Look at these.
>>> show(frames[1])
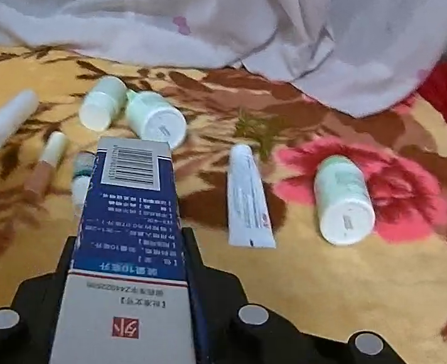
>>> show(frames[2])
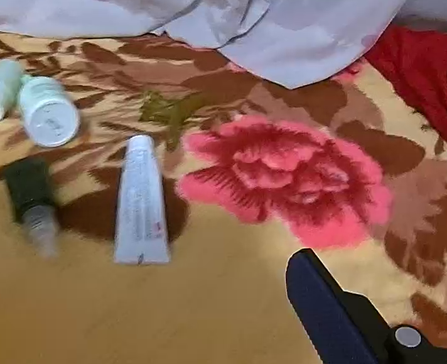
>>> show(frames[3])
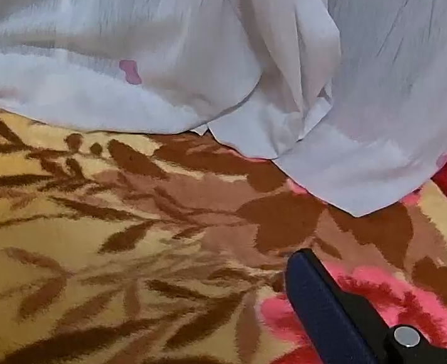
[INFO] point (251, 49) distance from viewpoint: 17.0 inches
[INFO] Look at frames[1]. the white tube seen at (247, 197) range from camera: 13.1 inches
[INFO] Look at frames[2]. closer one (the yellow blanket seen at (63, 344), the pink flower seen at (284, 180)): The yellow blanket
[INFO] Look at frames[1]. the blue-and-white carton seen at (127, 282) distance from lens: 3.6 inches
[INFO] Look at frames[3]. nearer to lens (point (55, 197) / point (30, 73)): Point (55, 197)
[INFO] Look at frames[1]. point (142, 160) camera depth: 5.5 inches
